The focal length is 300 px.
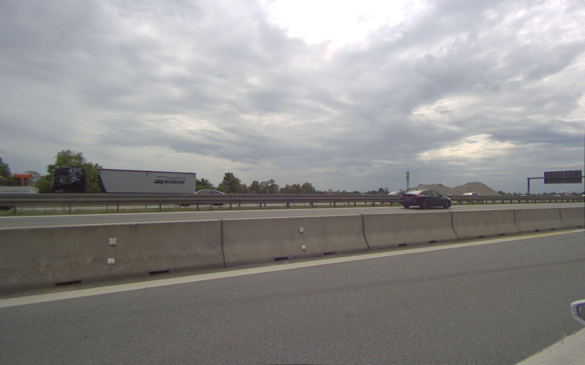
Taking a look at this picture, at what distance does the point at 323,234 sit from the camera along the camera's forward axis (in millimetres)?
6735

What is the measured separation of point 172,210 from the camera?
15.4m

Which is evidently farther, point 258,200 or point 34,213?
point 258,200

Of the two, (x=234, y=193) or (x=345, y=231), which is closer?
(x=345, y=231)

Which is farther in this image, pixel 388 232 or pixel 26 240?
pixel 388 232

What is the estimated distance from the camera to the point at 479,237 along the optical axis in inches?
355

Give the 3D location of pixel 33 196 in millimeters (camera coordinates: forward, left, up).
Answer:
(16013, 13929, -602)

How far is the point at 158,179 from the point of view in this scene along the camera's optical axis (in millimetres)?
32971

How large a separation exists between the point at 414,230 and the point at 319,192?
16510 mm

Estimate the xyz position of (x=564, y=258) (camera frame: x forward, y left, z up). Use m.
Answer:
(6.52, -5.86, -1.54)

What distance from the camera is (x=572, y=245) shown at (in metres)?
7.92

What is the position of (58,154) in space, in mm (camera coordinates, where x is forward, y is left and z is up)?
(57132, 44913, 5488)

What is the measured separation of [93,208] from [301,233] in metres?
14.0

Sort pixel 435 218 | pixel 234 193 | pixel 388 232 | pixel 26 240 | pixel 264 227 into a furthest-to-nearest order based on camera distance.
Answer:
1. pixel 234 193
2. pixel 435 218
3. pixel 388 232
4. pixel 264 227
5. pixel 26 240

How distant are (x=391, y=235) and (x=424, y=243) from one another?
37.5 inches

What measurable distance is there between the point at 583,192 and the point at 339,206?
59259 millimetres

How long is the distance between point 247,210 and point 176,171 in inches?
826

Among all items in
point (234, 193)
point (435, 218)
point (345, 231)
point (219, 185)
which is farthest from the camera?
point (219, 185)

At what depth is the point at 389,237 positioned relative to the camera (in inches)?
300

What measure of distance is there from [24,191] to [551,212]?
24697 millimetres

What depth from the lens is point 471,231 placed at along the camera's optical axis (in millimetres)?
9363

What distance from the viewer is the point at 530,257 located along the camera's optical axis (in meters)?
6.58

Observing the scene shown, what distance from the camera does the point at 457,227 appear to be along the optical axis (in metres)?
9.13
